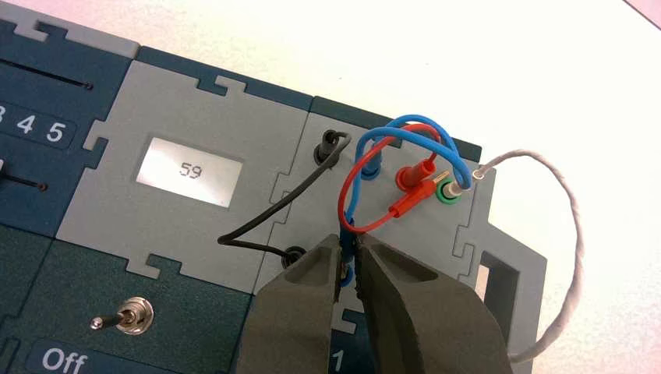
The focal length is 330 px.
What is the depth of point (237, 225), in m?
0.170
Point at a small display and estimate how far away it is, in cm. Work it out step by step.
Location: (182, 171)
Endpoints: (144, 159), (236, 185)
Apparent size = √((236 − 144)² + (185 − 159)²) = 96 px
True size ≈ 5.0 cm
Depth = focal length × true size ÷ apparent size = 330 × 5.0 ÷ 96 = 17.2 cm
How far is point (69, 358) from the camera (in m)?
0.151
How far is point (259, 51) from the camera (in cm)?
28.1
